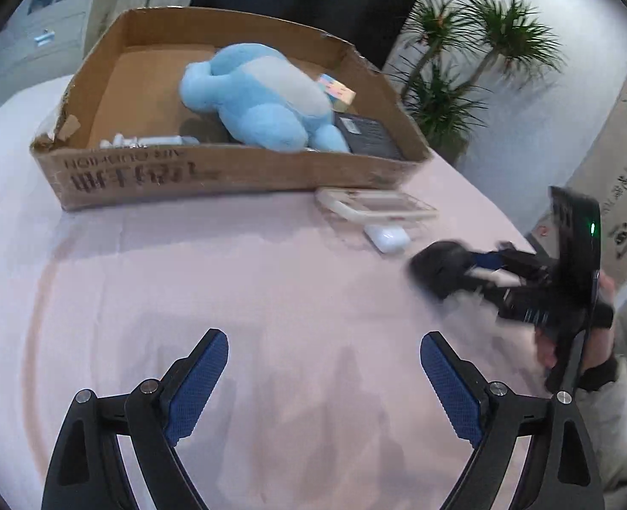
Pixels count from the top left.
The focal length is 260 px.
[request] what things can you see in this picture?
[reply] there's a cardboard box with a plush toy, a small pastel cube and a dark flat item in it, plus a white frame-like item and a small white object on the table, a black handheld device, and a plant in the back.
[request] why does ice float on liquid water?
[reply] ice floats because water expands as it freezes, which makes it less dense than the liquid.
[request] Depth to the spot located at <367, 135>, please. Report lengths in millimetres. No need to be exact.
[reply] 317 mm
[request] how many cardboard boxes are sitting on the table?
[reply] there is one cardboard box on the table.
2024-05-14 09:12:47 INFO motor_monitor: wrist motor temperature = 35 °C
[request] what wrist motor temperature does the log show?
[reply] the log shows a wrist motor temperature of 35 °c.
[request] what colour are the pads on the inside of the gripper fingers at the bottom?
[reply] the pads are dark blue.
